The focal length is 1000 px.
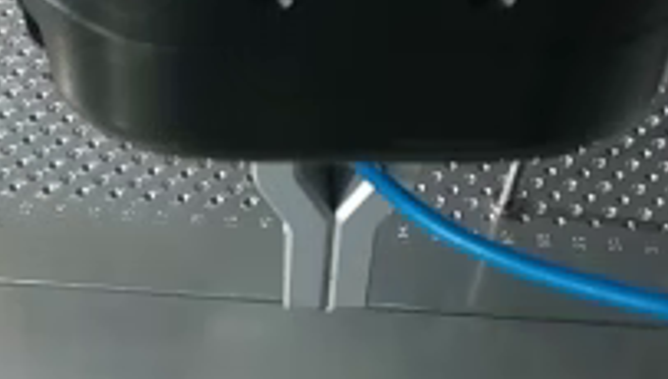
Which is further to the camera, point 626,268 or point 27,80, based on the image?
point 27,80

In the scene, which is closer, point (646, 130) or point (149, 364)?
point (149, 364)

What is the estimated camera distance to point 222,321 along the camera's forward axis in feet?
1.723

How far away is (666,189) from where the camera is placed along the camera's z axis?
24.39 inches

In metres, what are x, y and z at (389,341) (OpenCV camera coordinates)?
(0.029, 0.080, 0.526)

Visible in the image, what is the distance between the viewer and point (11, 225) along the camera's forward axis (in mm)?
557

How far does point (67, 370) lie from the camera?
1.628ft

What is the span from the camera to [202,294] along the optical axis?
53.6 cm

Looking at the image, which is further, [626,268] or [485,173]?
[485,173]

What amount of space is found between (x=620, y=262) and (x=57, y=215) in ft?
1.053

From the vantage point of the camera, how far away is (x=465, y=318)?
0.542 meters

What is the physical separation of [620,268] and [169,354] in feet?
0.842

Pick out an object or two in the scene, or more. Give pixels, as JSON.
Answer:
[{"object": "blue cable", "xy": [600, 288]}]

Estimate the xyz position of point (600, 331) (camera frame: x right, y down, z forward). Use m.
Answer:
(0.141, 0.076, 0.543)

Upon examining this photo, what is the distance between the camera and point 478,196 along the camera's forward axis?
23.77 inches

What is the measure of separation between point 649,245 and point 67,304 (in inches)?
12.98

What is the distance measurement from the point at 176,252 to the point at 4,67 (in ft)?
0.639

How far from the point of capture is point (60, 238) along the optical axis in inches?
21.80
